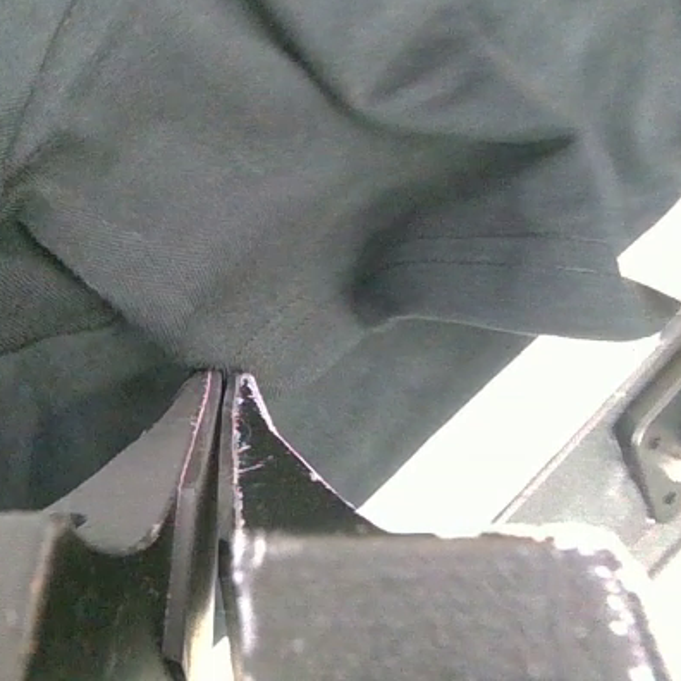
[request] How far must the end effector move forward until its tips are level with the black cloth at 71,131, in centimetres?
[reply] The black cloth at 71,131: 1.9 centimetres.
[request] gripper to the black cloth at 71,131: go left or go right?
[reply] Left!
